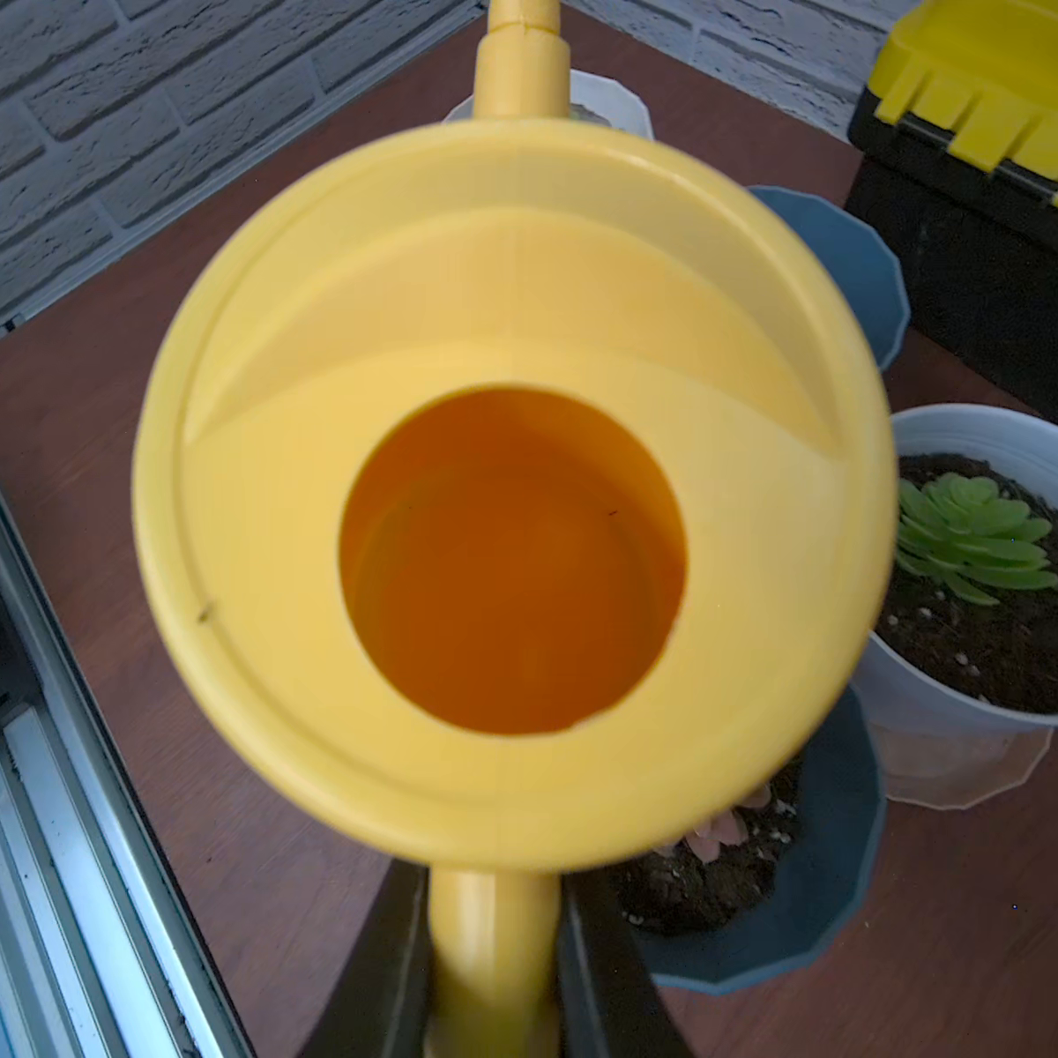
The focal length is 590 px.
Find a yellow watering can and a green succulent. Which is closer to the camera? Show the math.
Yellow watering can: pixel (414, 428), depth ~ 7.1 cm
Green succulent: pixel (967, 531), depth ~ 24.9 cm
Depths: 7.1 < 24.9
Closer: yellow watering can
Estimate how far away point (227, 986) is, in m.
0.31
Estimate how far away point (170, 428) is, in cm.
6.7
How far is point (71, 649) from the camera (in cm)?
40.3
